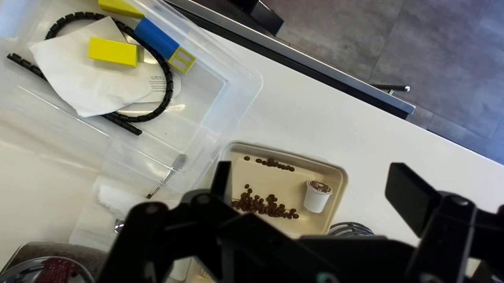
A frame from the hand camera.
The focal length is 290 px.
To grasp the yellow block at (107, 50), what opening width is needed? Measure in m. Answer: I'd put it at 0.029 m.
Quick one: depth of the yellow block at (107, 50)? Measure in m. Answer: Somewhere near 0.411 m.
